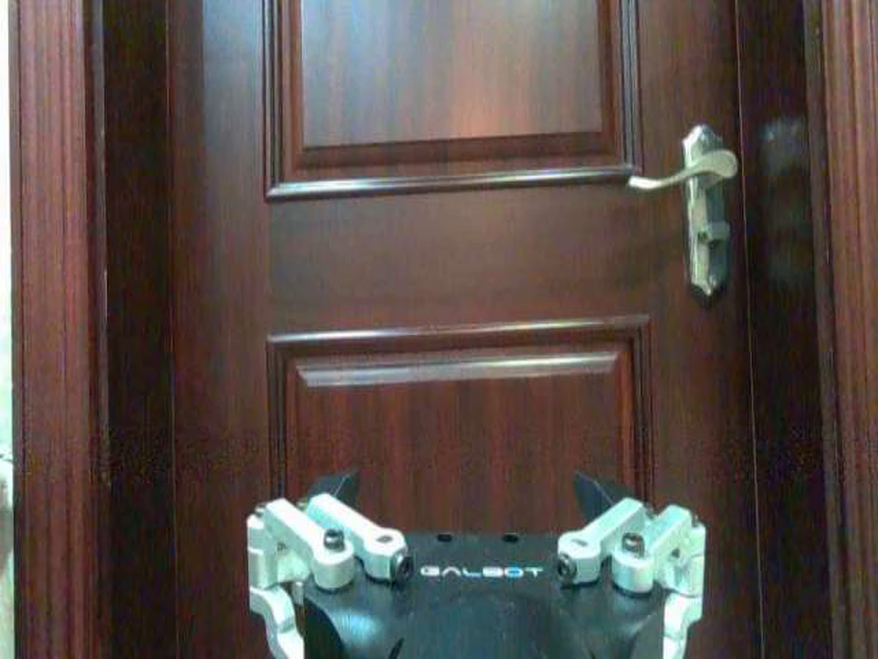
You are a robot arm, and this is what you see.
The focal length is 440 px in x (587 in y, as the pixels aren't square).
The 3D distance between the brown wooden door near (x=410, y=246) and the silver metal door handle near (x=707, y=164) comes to 0.33 m.
